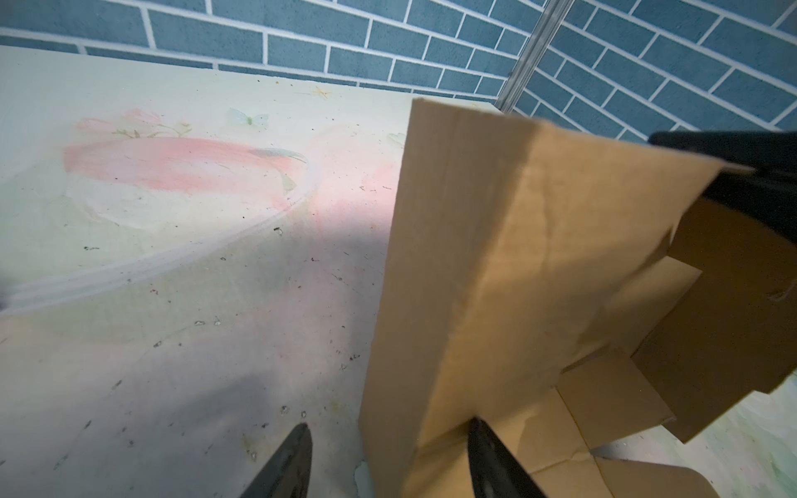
In this image, the depth of the cardboard at (x=535, y=213) is roughly 2.2 in.
The lateral and vertical move bringing the gripper in line with the cardboard at (x=535, y=213) is 1.2 in right and 2.8 in up.
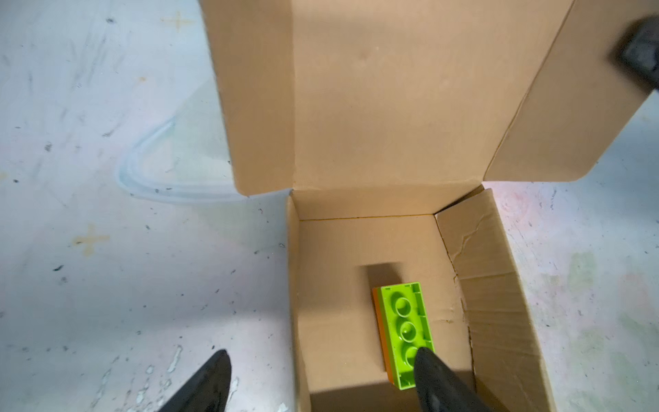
In this image, the depth of the brown cardboard paper box at (x=388, y=103) is roughly 5.0 in.
The lateral and vertical move bringing the gripper in line with the brown cardboard paper box at (x=388, y=103) is 1.5 in right and 3.4 in up.
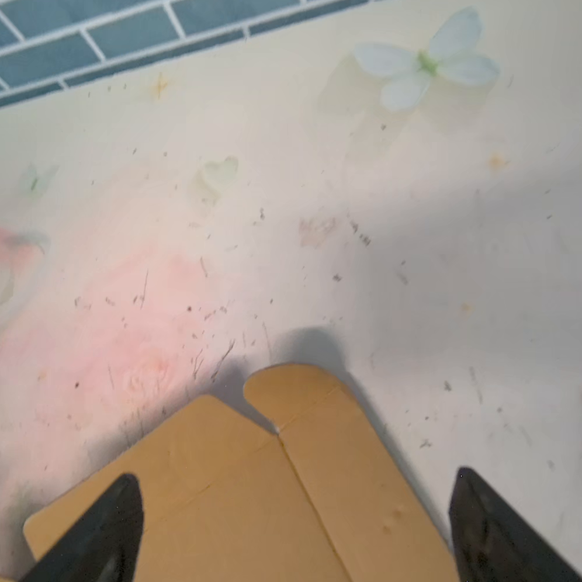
In this image, the depth of the cardboard at (x=293, y=513) is roughly 8.6 in.
The lateral and vertical move bringing the gripper in line with the cardboard at (x=293, y=513) is 0.2 in right and 4.9 in down.
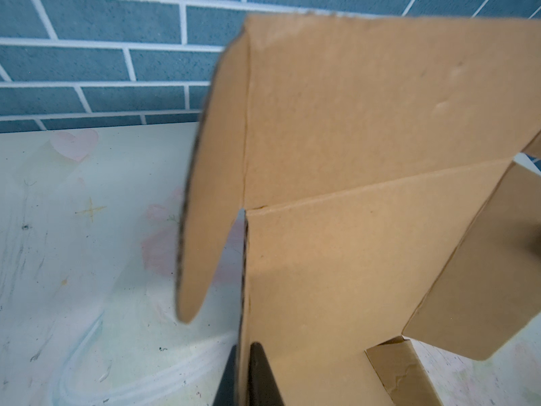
In this image, the depth of the brown cardboard paper box at (x=367, y=123) is roughly 2.9 in.
The lateral and vertical move bringing the gripper in line with the brown cardboard paper box at (x=367, y=123) is 1.6 in right and 3.2 in up.
